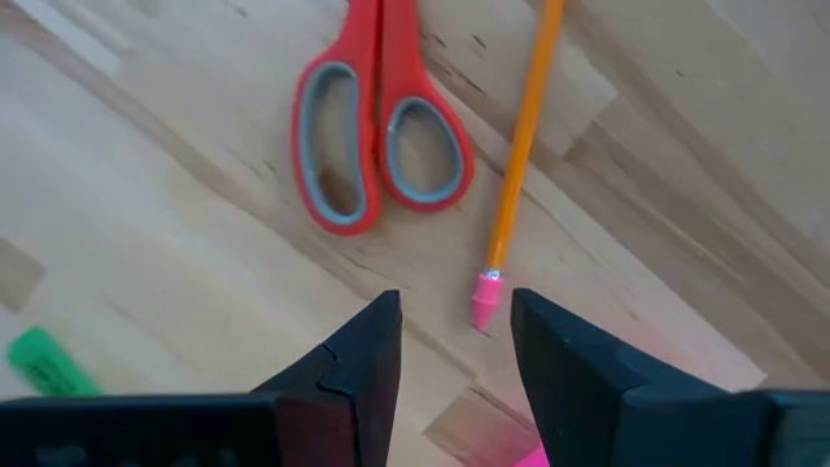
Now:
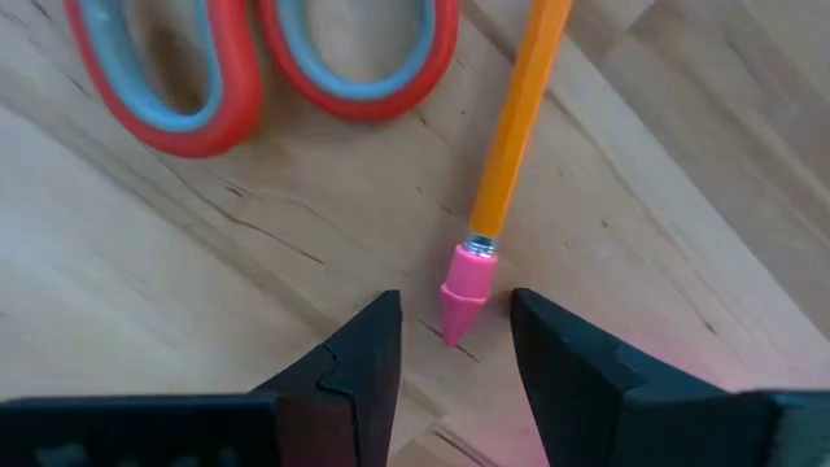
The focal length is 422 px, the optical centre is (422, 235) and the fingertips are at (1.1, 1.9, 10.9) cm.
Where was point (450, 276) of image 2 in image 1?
[477, 291]
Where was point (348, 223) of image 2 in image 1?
[421, 265]
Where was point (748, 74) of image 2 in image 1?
[628, 176]
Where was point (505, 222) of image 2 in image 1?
[505, 259]
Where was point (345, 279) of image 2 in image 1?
[420, 296]
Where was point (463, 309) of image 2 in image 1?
[485, 309]
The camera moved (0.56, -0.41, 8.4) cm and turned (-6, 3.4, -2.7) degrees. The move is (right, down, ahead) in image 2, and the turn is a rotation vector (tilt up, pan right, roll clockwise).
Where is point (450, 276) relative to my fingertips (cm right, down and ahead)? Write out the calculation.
In image 1: (477, 291)
Lens distortion: small
With the camera's turn undone = (477, 291) rotated by (6, -3.4, 2.7) degrees = (450, 248)
Disparity in y = 248 - 276 = -28 px
Pixels from centre = 248 - 235 = 13 px
Depth = (focal length × move down - pixels from centre × move ahead) / disparity = (422 × (-0.41) - 13 × 8.4) / (-28) = (-173.02 - 109.2) / (-28) = -282.22 / (-28) = 10.1 cm
Right of the camera = (x - centre x) × depth / focal length = (450 - 422) × 10.1 / 422 = 0.7 cm
Down from the camera = (y - centre y) × depth / focal length = (276 - 235) × 10.1 / 422 = 1.0 cm
From the fingertips = (right, down, depth) - fingertips = (0.7, 1.0, 10.1) - (1.1, 1.9, 10.9) = (-0.4, -0.9, -0.8) cm
Would closing now pinch that exact spot? maybe
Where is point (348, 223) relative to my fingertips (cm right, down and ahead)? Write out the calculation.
In image 1: (421, 265)
Lens distortion: small
With the camera's turn undone = (421, 265) rotated by (6, -3.4, 2.7) degrees = (396, 220)
Disparity in x = 396 - 348 = 48 px
Pixels from centre = 396 - 422 = -26 px
Depth = (focal length × move right - pixels from centre × move ahead) / disparity = (422 × 0.56 - (-26) × 8.4) / 48 = (236.32 - (-218.4)) / 48 = 454.72 / 48 = 9.5 cm
Right of the camera = (x - centre x) × depth / focal length = (348 - 422) × 9.5 / 422 = -1.7 cm
Down from the camera = (y - centre y) × depth / focal length = (223 - 235) × 9.5 / 422 = -0.3 cm
From the fingertips = (right, down, depth) - fingertips = (-1.7, -0.3, 9.5) - (1.1, 1.9, 10.9) = (-2.8, -2.2, -1.4) cm
Would closing now pinch that exact spot? no
